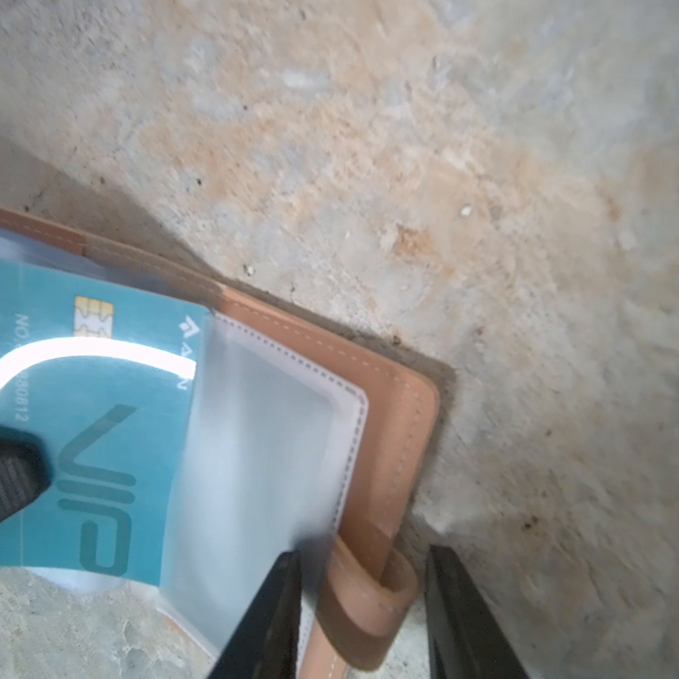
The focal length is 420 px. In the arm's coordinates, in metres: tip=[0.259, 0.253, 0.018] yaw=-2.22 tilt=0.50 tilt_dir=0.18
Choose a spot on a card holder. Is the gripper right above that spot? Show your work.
Card holder: at (408, 413)
Going straight down, the gripper lands at: (368, 568)
Error right in the image ~ 0.007 m
Error up in the image ~ 0.034 m
Image right, in the arm's axes = (cos(yaw), sin(yaw)) = (cos(-2.22), sin(-2.22)) = (-0.605, -0.797)
Image up, in the arm's axes = (-sin(yaw), cos(yaw)) = (0.797, -0.605)
Move = error right * image right + error up * image up = 0.007 * (-0.605, -0.797) + 0.034 * (0.797, -0.605) = (0.023, -0.026) m
Target = tip + move = (0.259, 0.253) + (0.023, -0.026) = (0.282, 0.227) m
Distance to move = sqrt(0.023**2 + (-0.026)**2) = 0.035 m
Lined up (within 0.02 m)? 0.035 >= 0.02, so no
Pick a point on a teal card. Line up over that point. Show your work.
Teal card: at (90, 423)
Going straight down, the gripper lands at: (368, 568)
Error right in the image ~ -0.080 m
Error up in the image ~ 0.022 m
Image right, in the arm's axes = (cos(yaw), sin(yaw)) = (cos(-2.22), sin(-2.22)) = (-0.605, -0.797)
Image up, in the arm's axes = (-sin(yaw), cos(yaw)) = (0.797, -0.605)
Move = error right * image right + error up * image up = -0.080 * (-0.605, -0.797) + 0.022 * (0.797, -0.605) = (0.066, 0.050) m
Target = tip + move = (0.259, 0.253) + (0.066, 0.050) = (0.325, 0.303) m
Distance to move = sqrt(0.066**2 + 0.050**2) = 0.083 m
Lined up before the move (within 0.02 m)? 0.083 >= 0.02, so no
